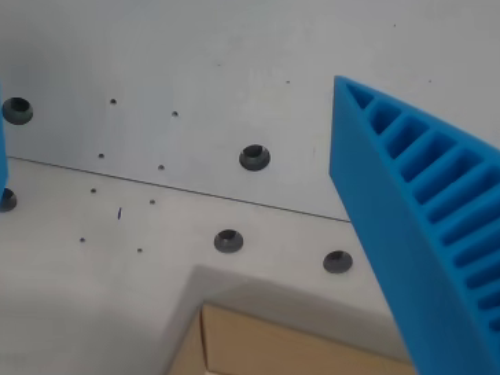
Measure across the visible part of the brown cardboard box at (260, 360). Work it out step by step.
Actual span ≈ 15.1 cm
Endpoints: (173, 360), (400, 360)
Span in the image = 400 - 173 = 227 px
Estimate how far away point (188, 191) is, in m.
0.499
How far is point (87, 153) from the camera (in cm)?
48.6
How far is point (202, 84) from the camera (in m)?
0.467
